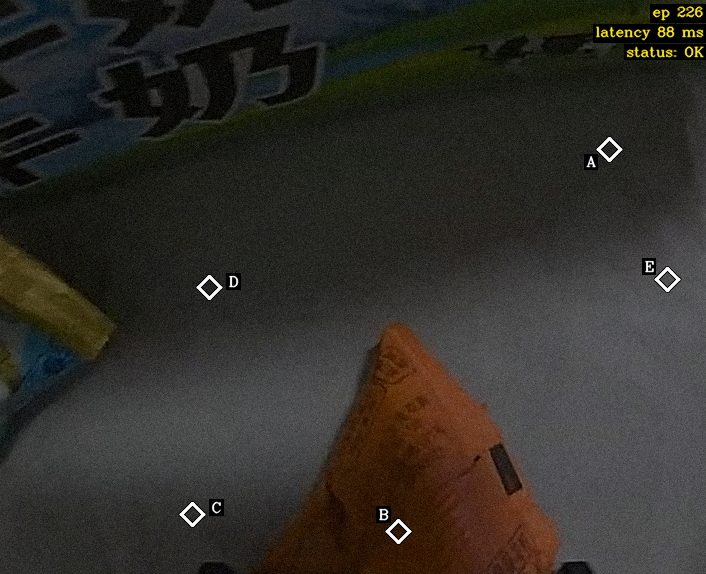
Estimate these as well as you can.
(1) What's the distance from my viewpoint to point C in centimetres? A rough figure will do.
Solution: 11 cm
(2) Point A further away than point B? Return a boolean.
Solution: true
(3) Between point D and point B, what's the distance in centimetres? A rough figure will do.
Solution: 5 cm
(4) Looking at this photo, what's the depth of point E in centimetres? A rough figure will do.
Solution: 11 cm
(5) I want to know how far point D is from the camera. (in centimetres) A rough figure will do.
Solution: 11 cm
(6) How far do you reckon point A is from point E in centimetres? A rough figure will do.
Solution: 3 cm
